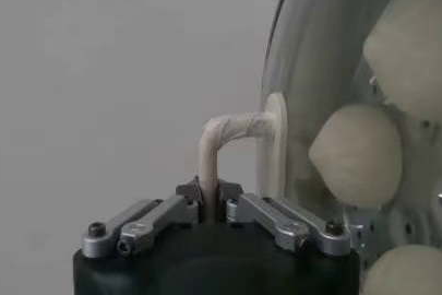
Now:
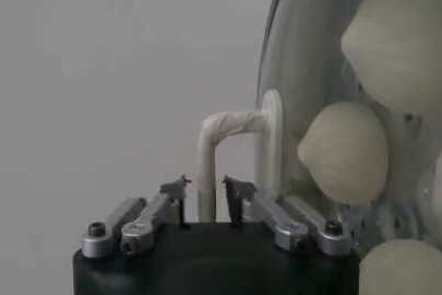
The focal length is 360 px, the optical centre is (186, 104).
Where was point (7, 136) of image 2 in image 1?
[6, 127]
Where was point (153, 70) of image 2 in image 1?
[156, 63]
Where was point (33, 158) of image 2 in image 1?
[32, 150]
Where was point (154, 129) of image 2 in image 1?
[156, 123]
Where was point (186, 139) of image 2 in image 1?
[188, 134]
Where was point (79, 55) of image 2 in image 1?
[81, 46]
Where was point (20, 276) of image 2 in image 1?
[17, 268]
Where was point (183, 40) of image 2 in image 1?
[188, 34]
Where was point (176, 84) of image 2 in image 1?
[179, 78]
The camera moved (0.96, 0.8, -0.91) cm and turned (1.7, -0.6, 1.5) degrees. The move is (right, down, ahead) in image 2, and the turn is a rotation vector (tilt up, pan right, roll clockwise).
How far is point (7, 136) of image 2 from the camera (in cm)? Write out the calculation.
Same point in image 1: (6, 127)
Lens distortion: small
Without the rotation = (6, 127) rotated by (-1.7, 0.6, -1.5) degrees = (11, 142)
Disparity in y = 142 - 136 = 6 px, too small to triangulate
Estimated depth ≈ 49.7 cm
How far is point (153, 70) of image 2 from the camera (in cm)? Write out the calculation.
Same point in image 1: (156, 63)
Lens distortion: small
Without the rotation = (156, 63) rotated by (-1.7, 0.6, -1.5) degrees = (159, 75)
Disparity in x = 159 - 153 = 6 px, too small to triangulate
Estimated depth ≈ 52.5 cm
